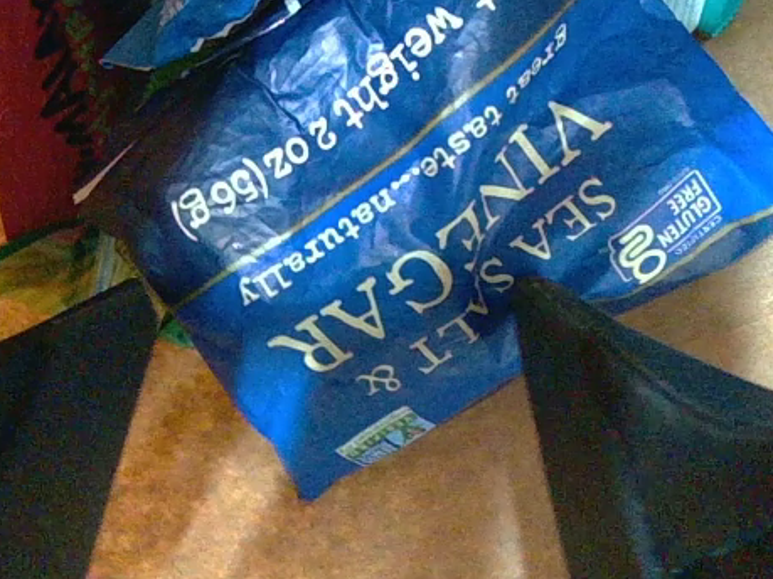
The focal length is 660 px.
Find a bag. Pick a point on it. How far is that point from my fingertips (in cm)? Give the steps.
Where the fingertips would meet: pixel (332, 293), depth: about 14.9 cm
Bag: pixel (487, 116), depth: about 13.8 cm
Forward = object depth - fingertip depth = 13.8 - 14.9 = -1.1 cm
Right of the fingertips: about 3.3 cm
Down from the fingertips: about -3.8 cm
Straight-line distance = sqrt(forward^2 + right^2 + down^2) = sqrt((-1.1)^2 + 3.3^2 + (-3.8)^2) = 5.2 cm
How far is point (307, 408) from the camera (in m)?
0.159
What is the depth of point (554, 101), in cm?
14.3
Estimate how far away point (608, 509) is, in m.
0.096
